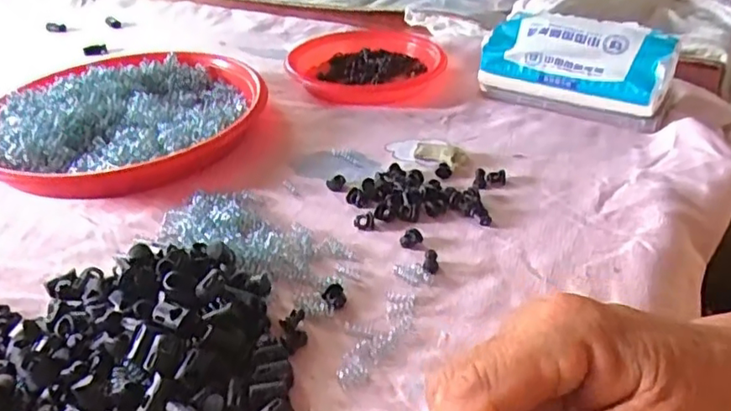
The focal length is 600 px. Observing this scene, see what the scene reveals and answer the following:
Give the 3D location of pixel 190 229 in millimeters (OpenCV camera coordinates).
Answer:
(-120, 16, 408)

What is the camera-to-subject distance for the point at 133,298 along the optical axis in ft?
1.11

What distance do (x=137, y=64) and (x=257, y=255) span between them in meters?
0.35

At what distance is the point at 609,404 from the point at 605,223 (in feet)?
0.80

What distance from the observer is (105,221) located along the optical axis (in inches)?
16.96

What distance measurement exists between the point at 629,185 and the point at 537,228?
0.09 m

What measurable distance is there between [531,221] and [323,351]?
0.18 metres

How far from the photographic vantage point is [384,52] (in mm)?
709

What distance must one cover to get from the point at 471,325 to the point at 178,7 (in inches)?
28.78

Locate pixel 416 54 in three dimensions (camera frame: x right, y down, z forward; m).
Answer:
(0.059, -0.176, 0.701)

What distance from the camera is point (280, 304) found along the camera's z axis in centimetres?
35.6

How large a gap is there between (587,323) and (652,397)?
2.9 cm

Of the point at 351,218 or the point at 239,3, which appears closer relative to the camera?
the point at 351,218

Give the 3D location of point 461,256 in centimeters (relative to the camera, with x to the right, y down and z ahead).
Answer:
(6.2, 3.3, 39.2)

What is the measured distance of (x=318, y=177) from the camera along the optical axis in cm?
47.4

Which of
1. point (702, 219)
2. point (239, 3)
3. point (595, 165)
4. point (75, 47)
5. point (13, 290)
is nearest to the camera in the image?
point (13, 290)

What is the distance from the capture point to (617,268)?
1.215ft

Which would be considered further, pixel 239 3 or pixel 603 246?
pixel 239 3

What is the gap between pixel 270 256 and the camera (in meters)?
0.38

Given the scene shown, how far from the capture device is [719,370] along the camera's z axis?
0.20 meters

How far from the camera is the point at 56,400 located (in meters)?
0.28

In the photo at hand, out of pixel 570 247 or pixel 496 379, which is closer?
pixel 496 379

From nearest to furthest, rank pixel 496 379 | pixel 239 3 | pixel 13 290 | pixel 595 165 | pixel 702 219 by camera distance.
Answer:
pixel 496 379 < pixel 13 290 < pixel 702 219 < pixel 595 165 < pixel 239 3
